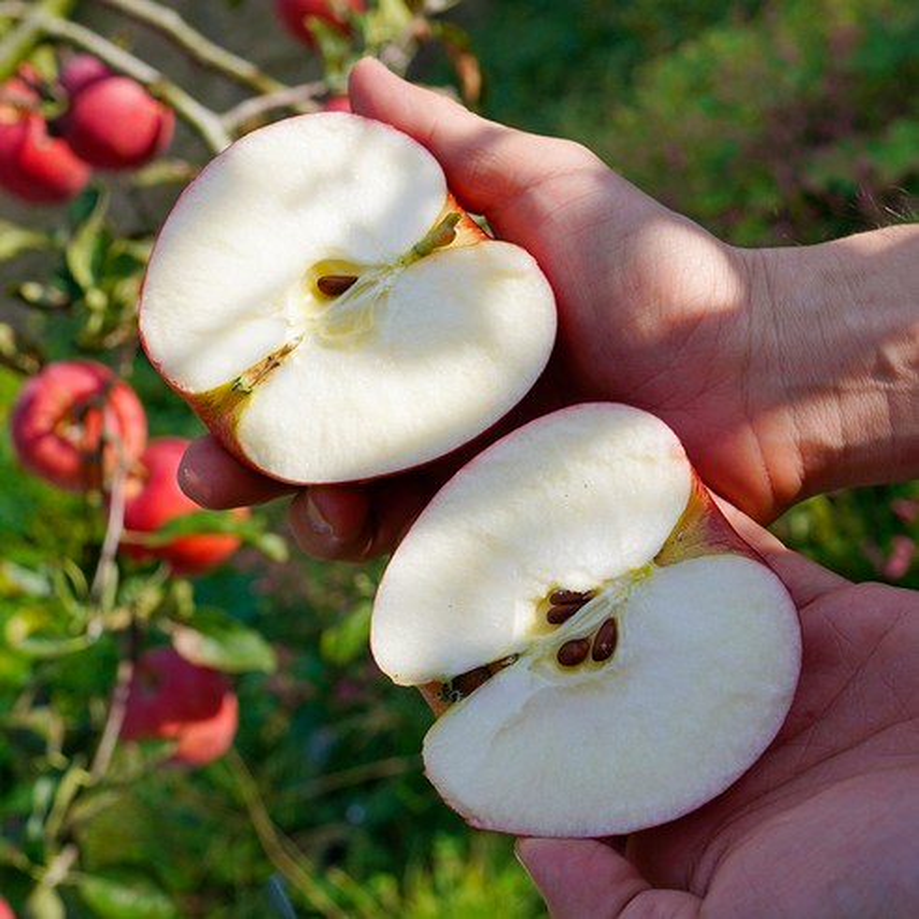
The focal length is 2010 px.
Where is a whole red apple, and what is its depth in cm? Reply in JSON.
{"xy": [77, 424], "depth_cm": 108.0}
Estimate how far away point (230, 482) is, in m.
0.940
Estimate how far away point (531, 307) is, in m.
0.914
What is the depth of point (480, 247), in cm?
93.5
